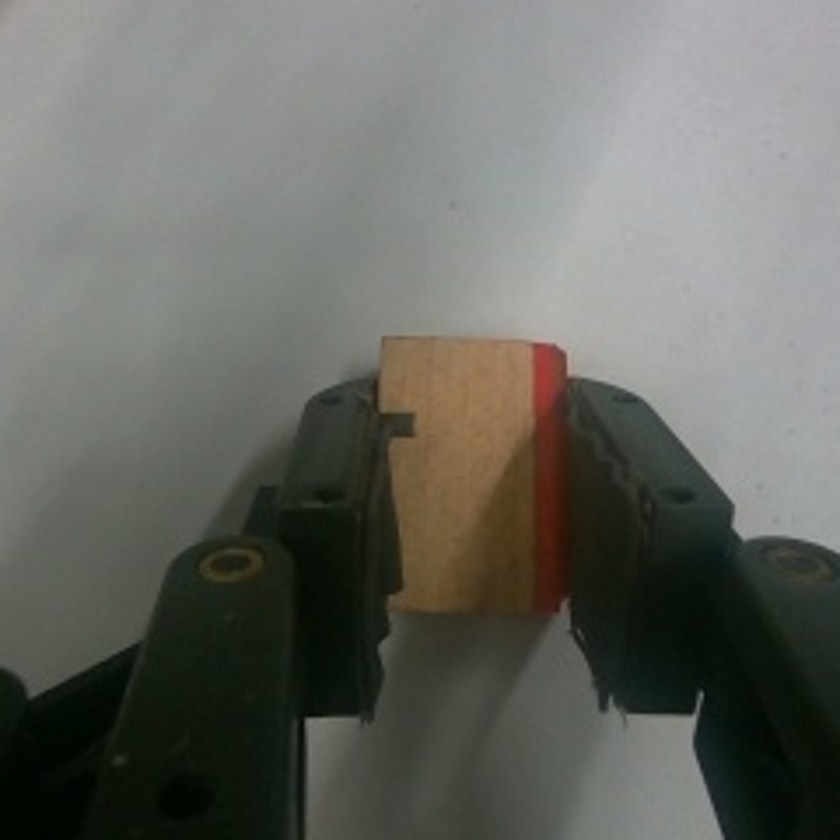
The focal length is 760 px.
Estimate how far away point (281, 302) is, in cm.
11.9
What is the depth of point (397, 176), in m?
0.12
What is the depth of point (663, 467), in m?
0.07
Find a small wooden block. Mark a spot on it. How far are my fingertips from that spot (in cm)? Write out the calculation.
Where the fingertips would meet: pixel (463, 471), depth ≈ 11.4 cm
Small wooden block: pixel (477, 463), depth ≈ 8.7 cm
Forward = object depth - fingertip depth = 8.7 - 11.4 = -2.7 cm
Right of the fingertips ≈ -0.1 cm
Down from the fingertips ≈ -0.3 cm
Straight-line distance = √(forward² + right² + down²) = √((-2.7)² + (-0.1)² + (-0.3)²) = 2.7 cm
